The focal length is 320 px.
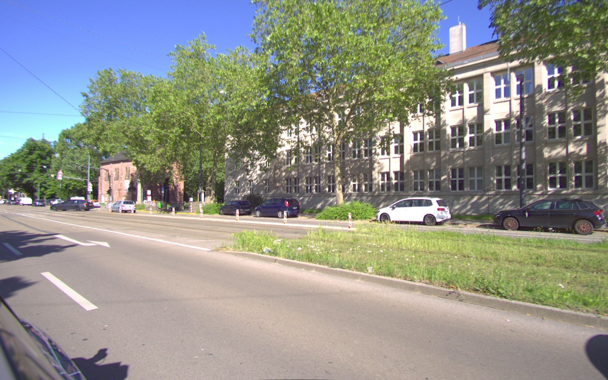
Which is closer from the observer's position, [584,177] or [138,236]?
[138,236]

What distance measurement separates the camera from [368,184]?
106ft

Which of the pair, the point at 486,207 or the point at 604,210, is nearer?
the point at 604,210

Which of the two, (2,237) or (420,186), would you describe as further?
(420,186)

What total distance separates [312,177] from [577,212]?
1022 inches

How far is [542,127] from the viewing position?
22.7 metres

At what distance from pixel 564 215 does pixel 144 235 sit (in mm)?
17384

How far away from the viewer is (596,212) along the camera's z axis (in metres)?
13.1

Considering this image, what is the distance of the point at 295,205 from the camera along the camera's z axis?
2554cm

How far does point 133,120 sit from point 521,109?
42192mm

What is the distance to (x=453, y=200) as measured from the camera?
26.4 metres

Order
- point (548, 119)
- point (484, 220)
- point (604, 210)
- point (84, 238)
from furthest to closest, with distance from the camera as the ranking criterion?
1. point (548, 119)
2. point (484, 220)
3. point (604, 210)
4. point (84, 238)

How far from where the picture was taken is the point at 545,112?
74.7 feet

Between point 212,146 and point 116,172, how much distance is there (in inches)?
1930

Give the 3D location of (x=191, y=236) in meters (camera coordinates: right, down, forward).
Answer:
(-3.95, 1.67, 11.53)

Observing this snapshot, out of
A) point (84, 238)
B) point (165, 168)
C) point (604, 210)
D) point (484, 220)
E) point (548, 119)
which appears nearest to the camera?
point (84, 238)

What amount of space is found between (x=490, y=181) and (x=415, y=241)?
2022 centimetres

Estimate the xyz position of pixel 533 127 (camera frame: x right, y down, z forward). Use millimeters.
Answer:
(17285, -4409, 23332)

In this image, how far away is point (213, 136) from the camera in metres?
34.4

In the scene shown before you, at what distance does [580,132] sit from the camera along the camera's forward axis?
25.8 meters

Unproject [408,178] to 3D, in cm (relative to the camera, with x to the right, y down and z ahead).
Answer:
(1010, -92, 2910)

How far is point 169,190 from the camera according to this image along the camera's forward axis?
218 feet

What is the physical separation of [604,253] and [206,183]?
78856 mm
